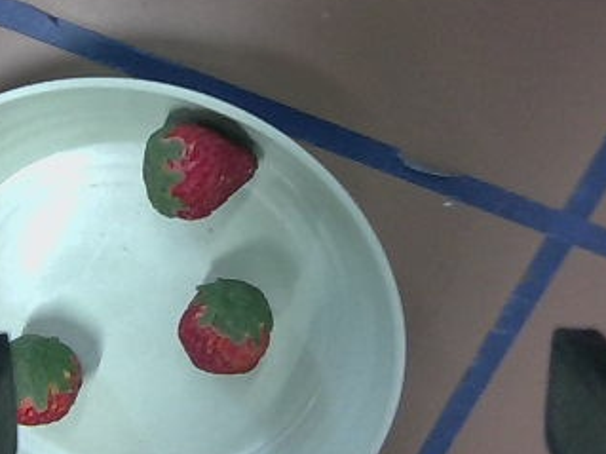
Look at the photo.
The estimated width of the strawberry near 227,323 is 3.1 centimeters.
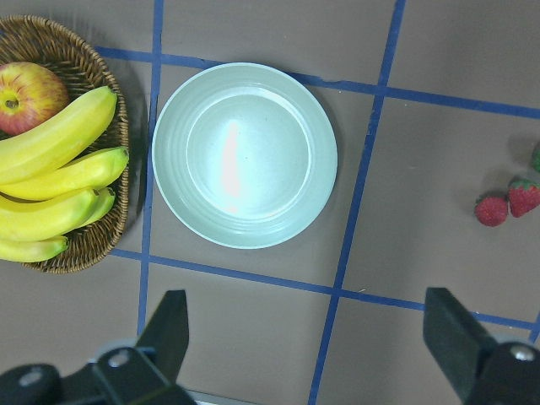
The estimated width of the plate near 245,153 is 19.5 centimeters.
